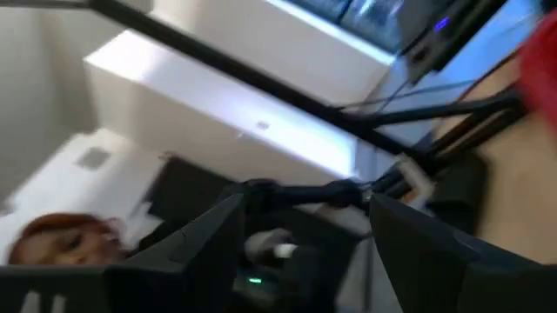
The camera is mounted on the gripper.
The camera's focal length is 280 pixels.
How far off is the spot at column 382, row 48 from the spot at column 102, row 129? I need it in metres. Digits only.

3.39

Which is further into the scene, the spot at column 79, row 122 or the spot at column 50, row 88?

spot at column 79, row 122

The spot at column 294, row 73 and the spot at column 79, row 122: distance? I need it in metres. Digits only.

2.43

